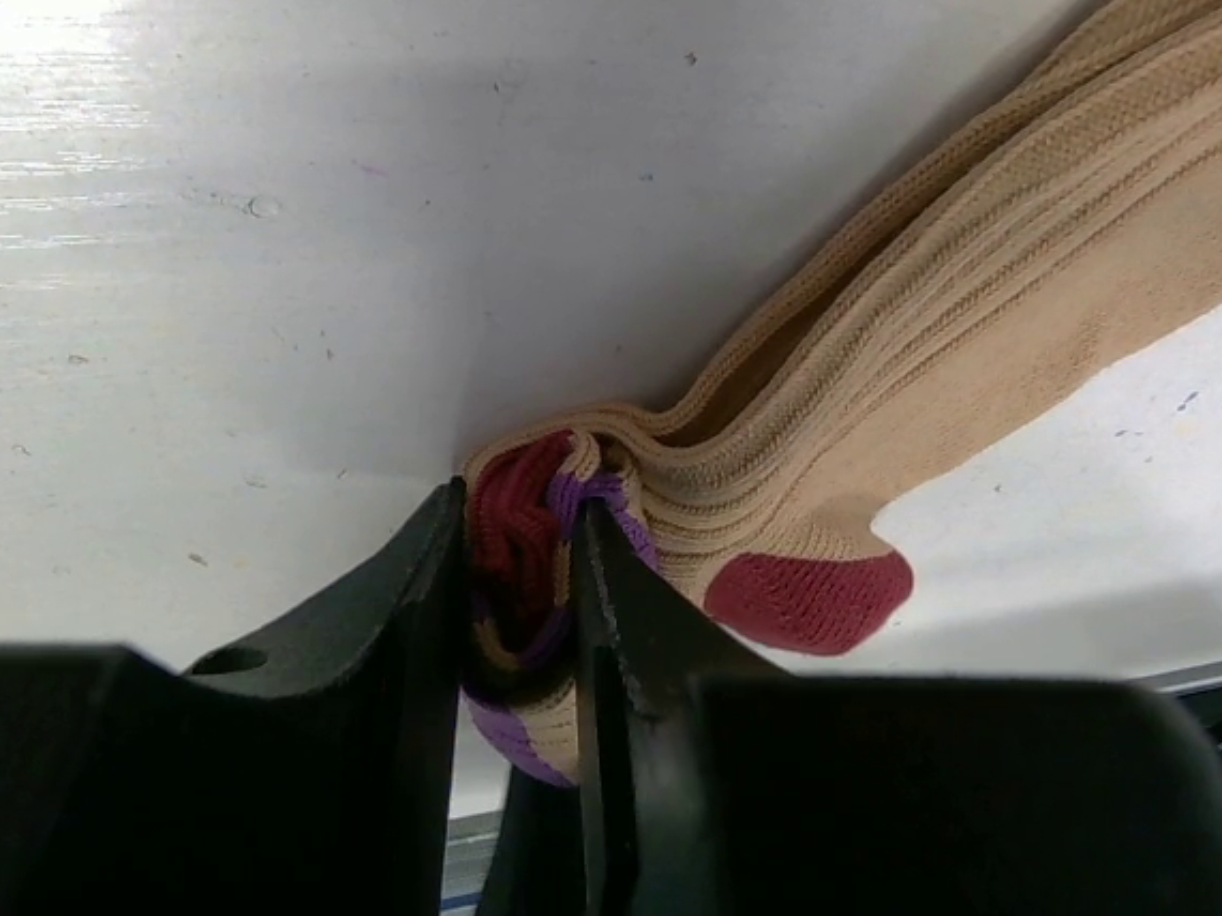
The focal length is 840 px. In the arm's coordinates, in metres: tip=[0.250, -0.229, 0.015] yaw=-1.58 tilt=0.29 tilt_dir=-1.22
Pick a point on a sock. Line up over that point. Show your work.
Sock: at (1066, 230)
Going straight down, the gripper lands at: (524, 507)
Gap right in the picture ≈ 0.091 m
Gap up in the picture ≈ 0.044 m
Picture right, in the arm's axes = (cos(yaw), sin(yaw)) = (cos(-1.58), sin(-1.58)) = (-0.009, -1.000)
Picture up, in the arm's axes = (-sin(yaw), cos(yaw)) = (1.000, -0.009)
Move = gap right × picture right + gap up × picture up = 0.091 × (-0.009, -1.000) + 0.044 × (1.000, -0.009) = (0.043, -0.091) m
Goal = tip + move = (0.250, -0.229) + (0.043, -0.091) = (0.293, -0.320) m
Length of the move = √(0.043² + (-0.091)²) = 0.101 m
Lined up before moving (within 0.02 m)? 0.101 ≥ 0.02, so no
